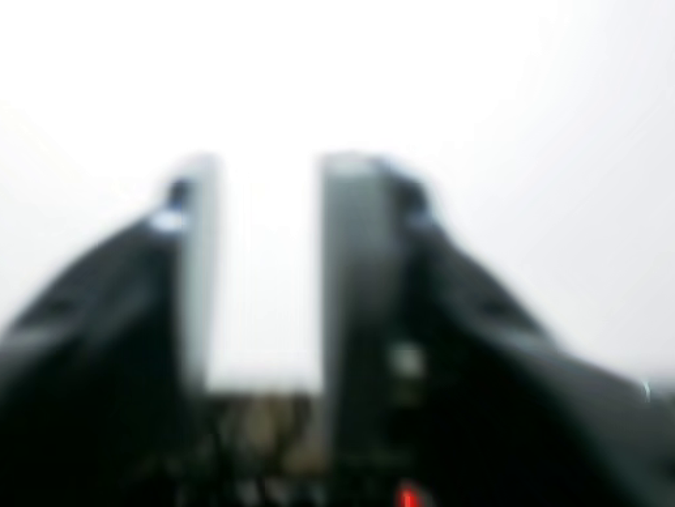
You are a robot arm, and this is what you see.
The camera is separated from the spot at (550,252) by 18.0 cm.
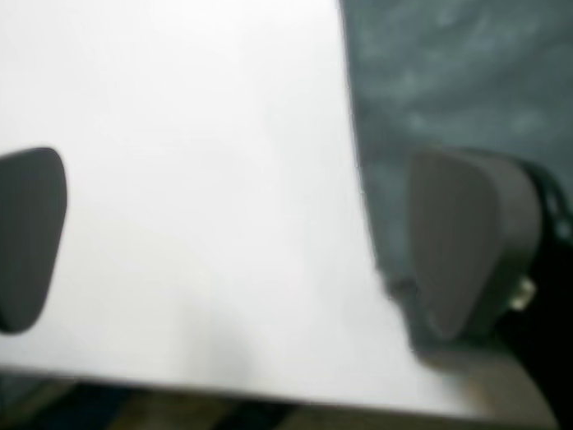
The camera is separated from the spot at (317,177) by 18.0 cm.
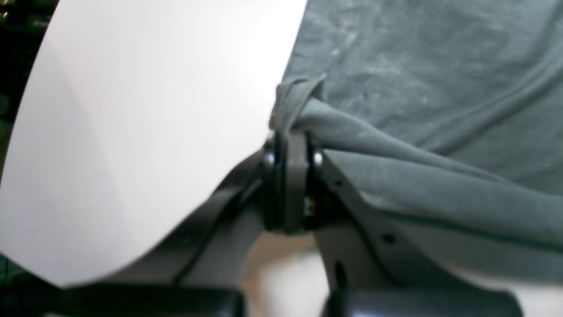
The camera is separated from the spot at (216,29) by 20.7 cm.
